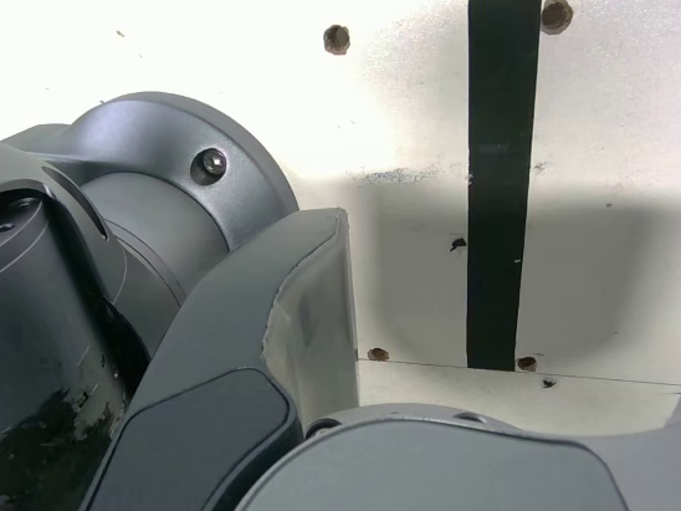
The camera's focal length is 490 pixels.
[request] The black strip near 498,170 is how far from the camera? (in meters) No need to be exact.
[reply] roughly 0.16 m
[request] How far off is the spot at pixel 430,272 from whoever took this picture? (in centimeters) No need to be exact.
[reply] roughly 19 cm
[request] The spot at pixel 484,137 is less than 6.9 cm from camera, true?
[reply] no
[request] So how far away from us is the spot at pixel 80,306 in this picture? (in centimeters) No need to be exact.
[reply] roughly 11 cm
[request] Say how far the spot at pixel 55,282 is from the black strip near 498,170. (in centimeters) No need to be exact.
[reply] roughly 13 cm
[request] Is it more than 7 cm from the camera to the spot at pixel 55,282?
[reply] yes
